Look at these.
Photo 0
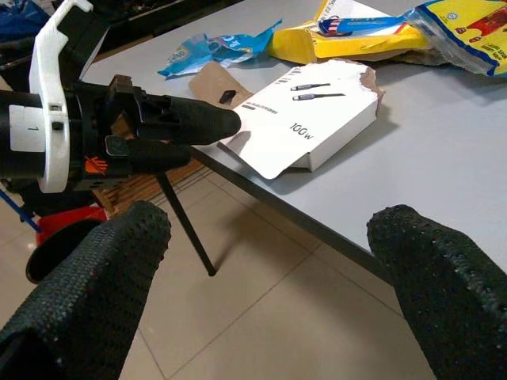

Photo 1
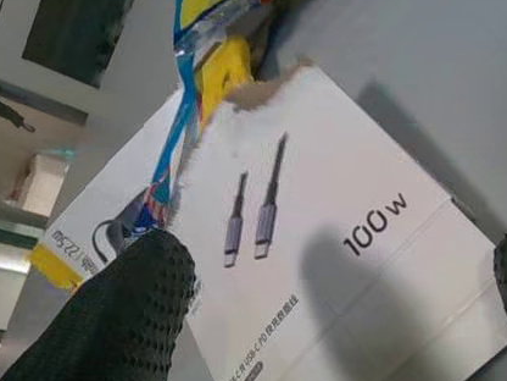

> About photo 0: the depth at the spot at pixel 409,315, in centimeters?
around 8.1 centimeters
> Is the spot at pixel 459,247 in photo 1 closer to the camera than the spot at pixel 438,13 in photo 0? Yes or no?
yes
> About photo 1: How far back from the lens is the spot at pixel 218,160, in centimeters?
around 18.8 centimeters
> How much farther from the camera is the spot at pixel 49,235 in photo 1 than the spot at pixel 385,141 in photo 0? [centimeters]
11.7 centimeters
